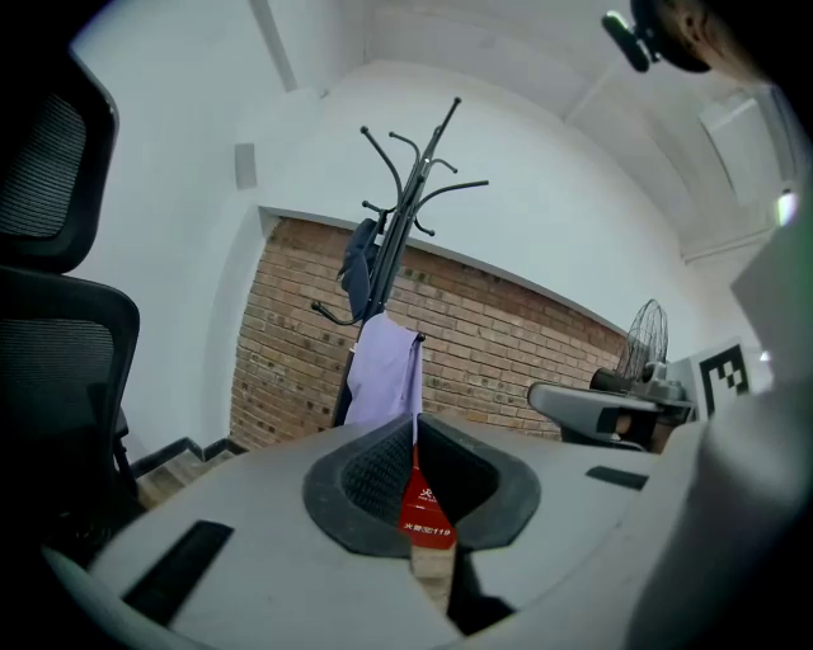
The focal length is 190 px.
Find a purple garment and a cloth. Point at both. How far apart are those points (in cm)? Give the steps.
Purple garment: at (388, 364), depth ≈ 39.5 cm
Cloth: at (362, 252), depth ≈ 42.4 cm
Offset across the image ≈ 26.2 cm
Depth offset = 42.4 - 39.5 = 2.9 cm
Total distance = √(offset across the image² + depth offset²) = √(26.2² + 2.9²) = 26.4 cm
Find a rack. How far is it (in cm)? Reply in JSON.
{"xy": [410, 199], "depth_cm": 41.3}
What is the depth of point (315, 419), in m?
0.844
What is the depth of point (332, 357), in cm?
86.2
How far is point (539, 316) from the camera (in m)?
0.923
